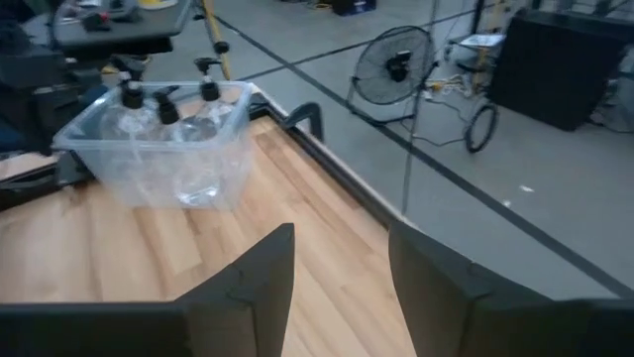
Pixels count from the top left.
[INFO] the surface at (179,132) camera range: 18 in
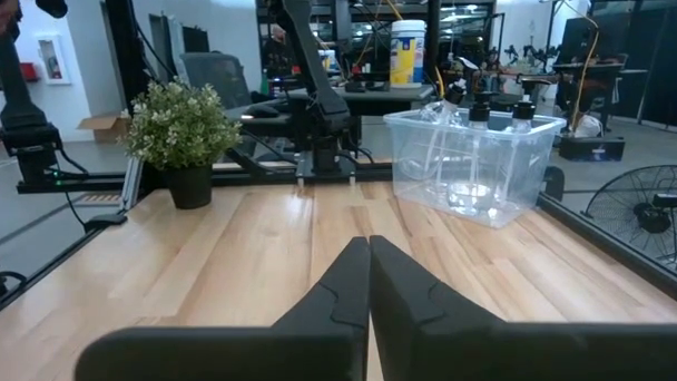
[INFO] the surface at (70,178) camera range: 30 in
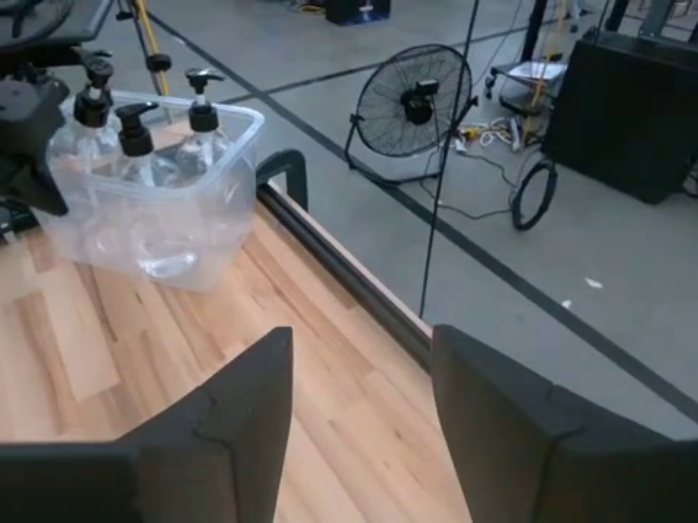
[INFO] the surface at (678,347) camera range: 62 in
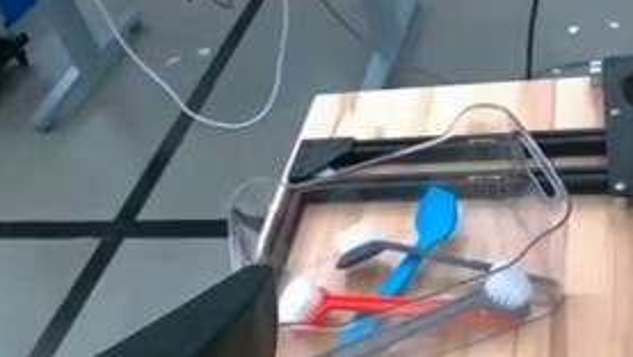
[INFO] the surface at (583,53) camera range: 89 in
